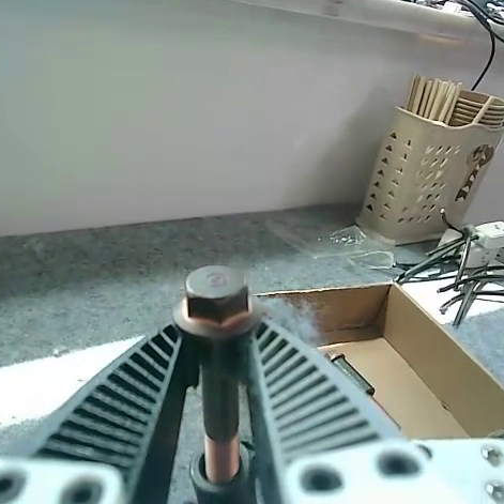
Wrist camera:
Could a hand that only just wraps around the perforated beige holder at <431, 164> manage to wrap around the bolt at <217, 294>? yes
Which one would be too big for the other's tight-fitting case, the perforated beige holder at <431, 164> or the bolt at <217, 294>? the perforated beige holder
